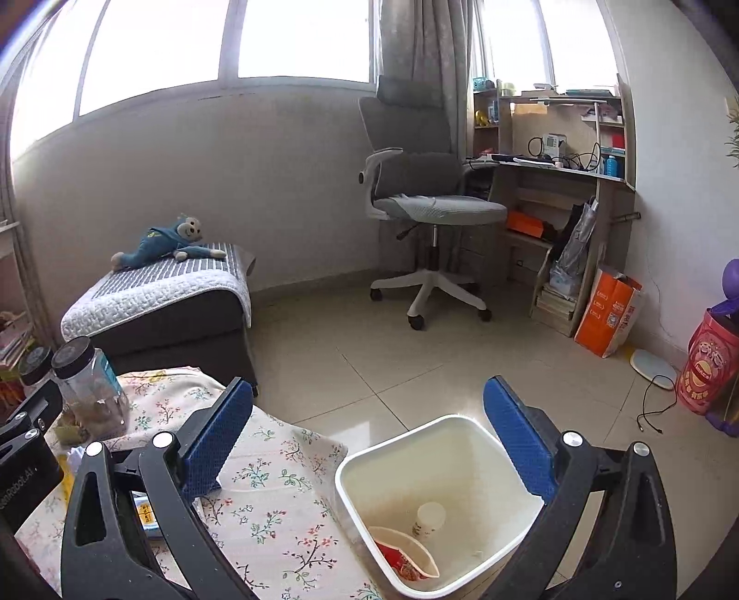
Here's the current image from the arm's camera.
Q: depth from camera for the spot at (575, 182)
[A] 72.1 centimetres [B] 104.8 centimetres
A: [B]
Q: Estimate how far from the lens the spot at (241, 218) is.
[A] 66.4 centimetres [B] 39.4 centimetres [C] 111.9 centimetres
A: [C]
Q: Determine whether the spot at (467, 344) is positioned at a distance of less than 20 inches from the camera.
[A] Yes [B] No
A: [B]
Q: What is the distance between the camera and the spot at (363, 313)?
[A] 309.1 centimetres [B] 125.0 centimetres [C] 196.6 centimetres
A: [B]
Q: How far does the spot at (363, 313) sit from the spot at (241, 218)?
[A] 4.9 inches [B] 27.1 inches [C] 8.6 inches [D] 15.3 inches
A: [B]
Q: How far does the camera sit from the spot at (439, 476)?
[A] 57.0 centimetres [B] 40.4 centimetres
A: [B]
